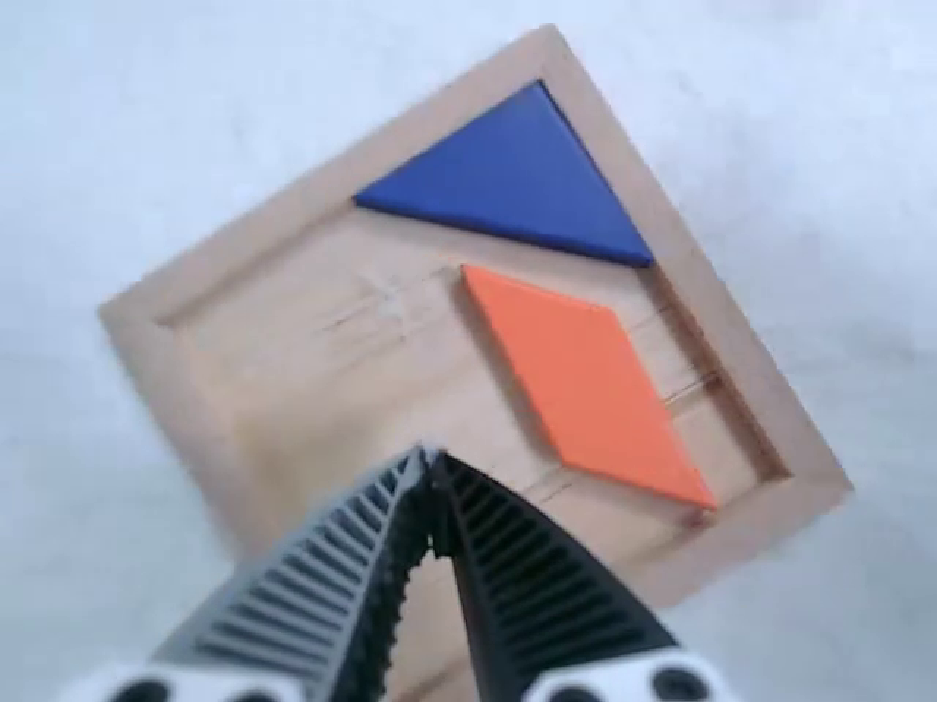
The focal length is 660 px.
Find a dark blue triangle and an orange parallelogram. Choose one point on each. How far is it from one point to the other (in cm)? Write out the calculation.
Dark blue triangle: at (513, 183), depth ≈ 14.7 cm
Orange parallelogram: at (595, 386), depth ≈ 14.7 cm
Difference across the image ≈ 4.9 cm
Depth difference = 14.7 − 14.7 = 0.0 cm
Straight-line distance = √(difference across the image² + depth difference²) = √(4.9² + 0.0²) = 4.9 cm
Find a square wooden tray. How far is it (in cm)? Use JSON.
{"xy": [163, 315], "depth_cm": 15.4}
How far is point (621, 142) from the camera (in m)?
0.150
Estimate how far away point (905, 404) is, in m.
0.145
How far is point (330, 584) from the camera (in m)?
0.092
